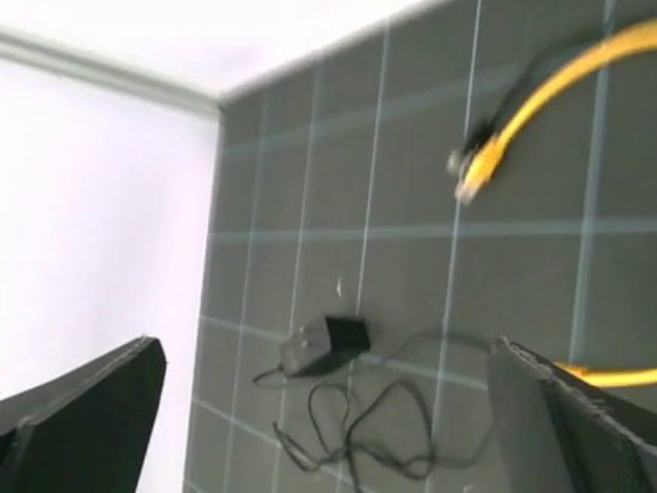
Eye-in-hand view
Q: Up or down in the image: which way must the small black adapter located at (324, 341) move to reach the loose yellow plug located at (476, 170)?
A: Up.
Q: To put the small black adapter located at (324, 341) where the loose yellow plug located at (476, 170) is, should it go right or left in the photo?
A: Right.
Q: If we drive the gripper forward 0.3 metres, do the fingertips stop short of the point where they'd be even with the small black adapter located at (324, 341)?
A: No.
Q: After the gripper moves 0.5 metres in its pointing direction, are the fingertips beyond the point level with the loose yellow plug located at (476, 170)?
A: Yes.
